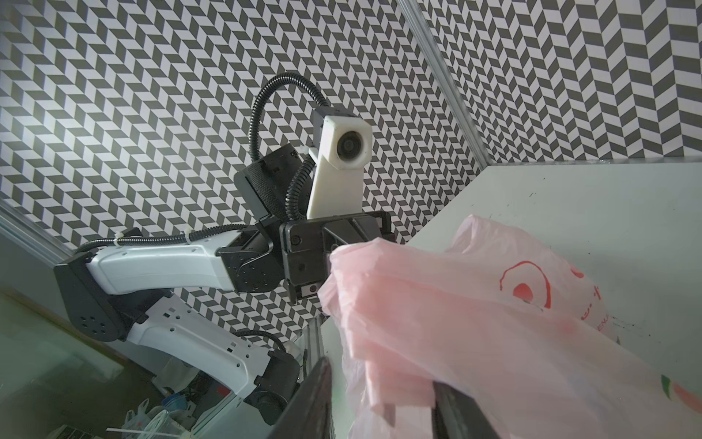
Need the farther of the spot at (527,126) and the spot at (418,221) from the camera.
[A] the spot at (418,221) [B] the spot at (527,126)
[A]
What's the range from the camera to the spot at (380,90)?
[A] 0.70 m [B] 1.48 m [C] 0.33 m
[A]
Range to the spot at (121,60)?
[A] 0.29 m [B] 0.52 m
[B]
Calculate the distance from the spot at (380,90) to the spot at (444,129).
[A] 0.11 m [B] 0.23 m [C] 0.06 m [D] 0.48 m
[B]
What distance is the spot at (96,119) from the camera at?
[A] 0.33 m [B] 0.53 m
[B]
Which one's further back, the spot at (444,129) or the spot at (429,24)?
[A] the spot at (444,129) [B] the spot at (429,24)
[A]
